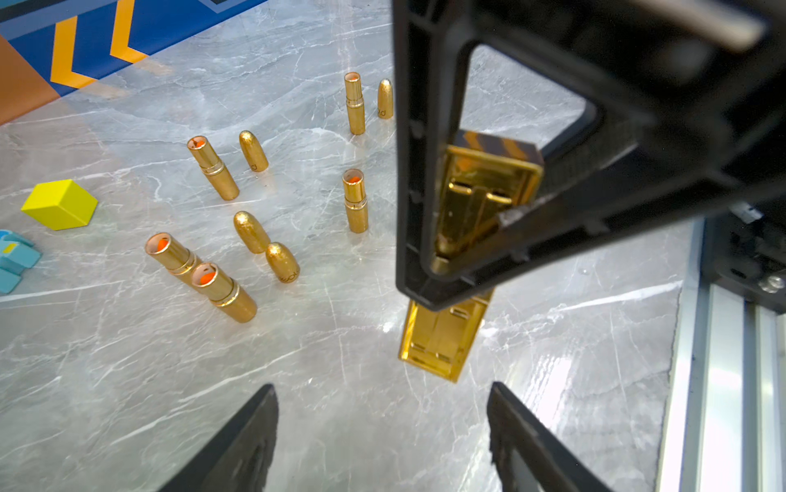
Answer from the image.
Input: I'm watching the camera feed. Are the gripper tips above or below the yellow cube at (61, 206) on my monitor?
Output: below
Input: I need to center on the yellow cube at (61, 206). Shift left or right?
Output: left
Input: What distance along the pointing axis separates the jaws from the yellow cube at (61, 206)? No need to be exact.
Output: 16 cm
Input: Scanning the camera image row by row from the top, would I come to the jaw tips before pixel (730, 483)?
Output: yes
